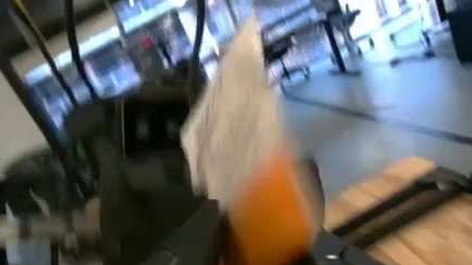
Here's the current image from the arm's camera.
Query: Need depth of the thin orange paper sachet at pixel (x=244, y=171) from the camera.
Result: 8.4 cm.
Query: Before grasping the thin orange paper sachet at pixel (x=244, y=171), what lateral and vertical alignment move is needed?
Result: Left 0.3 cm, then up 2.3 cm.
